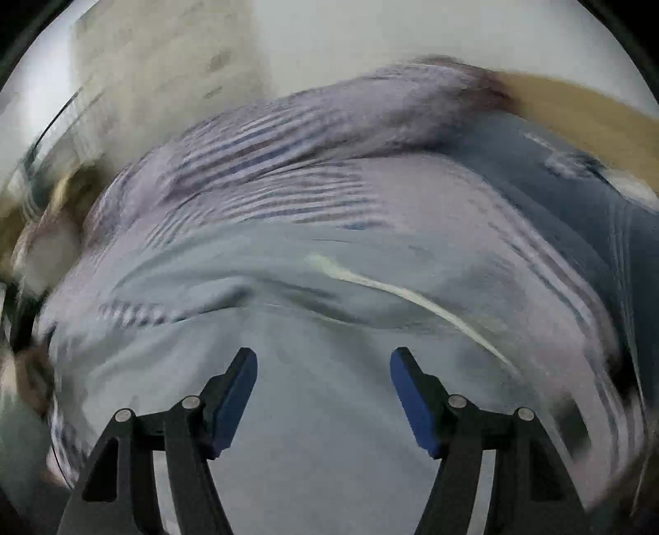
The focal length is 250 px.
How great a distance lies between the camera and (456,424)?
63mm

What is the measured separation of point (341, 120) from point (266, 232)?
0.454 metres

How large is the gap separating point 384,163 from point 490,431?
863 mm

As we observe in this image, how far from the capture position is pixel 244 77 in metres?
0.881

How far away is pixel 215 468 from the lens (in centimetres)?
21.8

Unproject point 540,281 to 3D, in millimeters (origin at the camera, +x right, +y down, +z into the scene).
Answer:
(360, -2, 314)

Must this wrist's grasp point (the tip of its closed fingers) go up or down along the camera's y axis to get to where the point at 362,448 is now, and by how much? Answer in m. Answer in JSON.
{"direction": "down", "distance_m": 0.135}

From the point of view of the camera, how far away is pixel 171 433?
0.056m

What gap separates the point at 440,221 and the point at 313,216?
0.955 feet

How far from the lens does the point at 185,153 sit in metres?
0.764

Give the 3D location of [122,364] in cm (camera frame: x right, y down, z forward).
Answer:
(-40.4, 16.1, 36.4)

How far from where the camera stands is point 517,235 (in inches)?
16.47

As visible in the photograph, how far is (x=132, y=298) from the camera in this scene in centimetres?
52.2

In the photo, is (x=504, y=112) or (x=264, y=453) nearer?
(x=264, y=453)

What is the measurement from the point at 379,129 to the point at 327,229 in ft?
1.445

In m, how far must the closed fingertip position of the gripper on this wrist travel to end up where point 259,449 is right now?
0.197

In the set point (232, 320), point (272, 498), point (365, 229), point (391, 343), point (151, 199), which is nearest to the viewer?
point (272, 498)

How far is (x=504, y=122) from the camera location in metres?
0.566

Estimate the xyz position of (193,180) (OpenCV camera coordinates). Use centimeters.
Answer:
(-47.1, -36.3, 76.5)

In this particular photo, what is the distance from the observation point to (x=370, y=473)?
0.661ft

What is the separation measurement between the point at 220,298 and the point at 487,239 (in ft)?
1.746

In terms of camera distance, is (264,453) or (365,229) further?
(365,229)

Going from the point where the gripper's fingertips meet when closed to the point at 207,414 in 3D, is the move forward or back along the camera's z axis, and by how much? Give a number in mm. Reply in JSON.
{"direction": "back", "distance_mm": 61}

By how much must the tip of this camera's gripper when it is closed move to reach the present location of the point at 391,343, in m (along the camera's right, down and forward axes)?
(0.078, 0.036, 0.167)

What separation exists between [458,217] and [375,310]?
329mm

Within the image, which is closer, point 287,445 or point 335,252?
point 287,445

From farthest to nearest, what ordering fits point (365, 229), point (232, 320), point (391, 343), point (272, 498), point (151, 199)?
point (151, 199) > point (365, 229) > point (232, 320) > point (391, 343) > point (272, 498)
